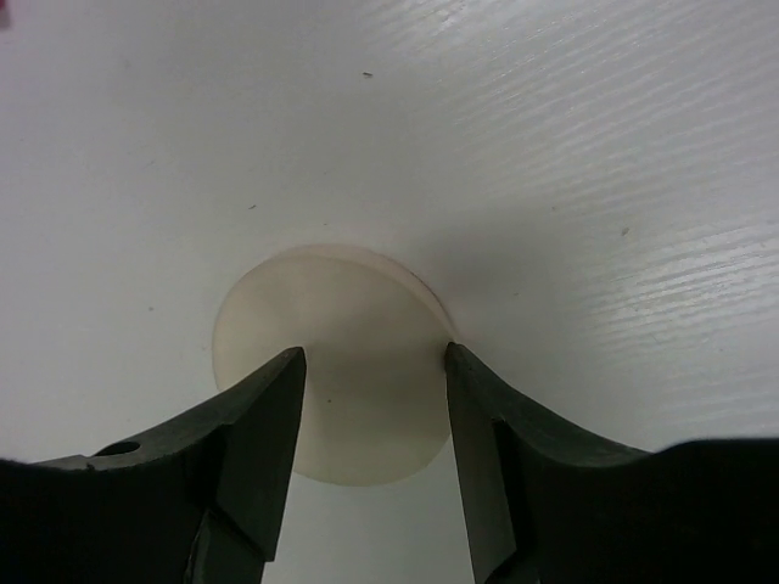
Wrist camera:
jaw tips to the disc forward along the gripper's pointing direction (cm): 1
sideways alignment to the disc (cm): 1 to the left
